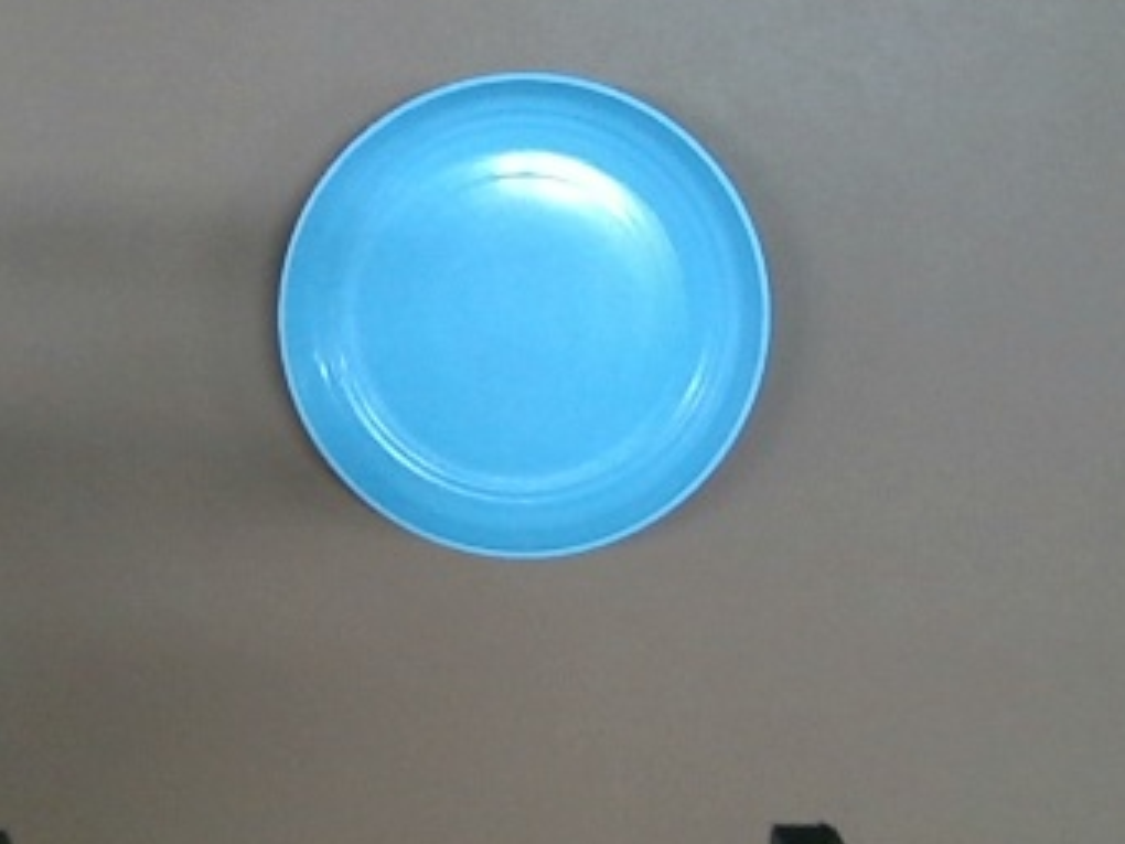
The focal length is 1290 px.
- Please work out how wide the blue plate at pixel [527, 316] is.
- 19.6 centimeters.
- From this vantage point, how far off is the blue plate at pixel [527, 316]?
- 53.1 centimeters.
